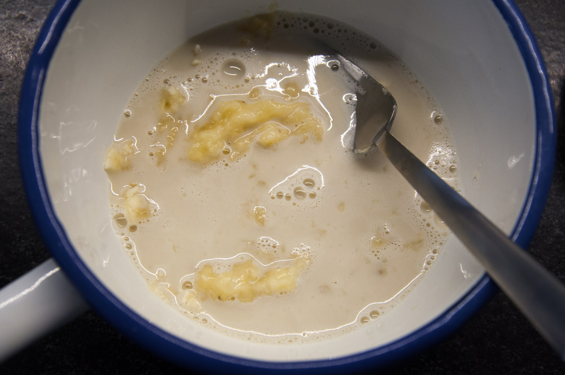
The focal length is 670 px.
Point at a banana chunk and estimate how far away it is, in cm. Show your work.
Position in the image: (251, 126)
Edges: (189, 141), (313, 115)
Size in the image = √((313 − 189)² + (141 − 115)²) = 127 px
Physical size ≈ 3.6 cm
Distance = focal length × physical size ÷ size in the image = 670 × 3.6 ÷ 127 = 19.0 cm
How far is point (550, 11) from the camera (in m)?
0.219
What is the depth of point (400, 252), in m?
0.183
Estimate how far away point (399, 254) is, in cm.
18.3
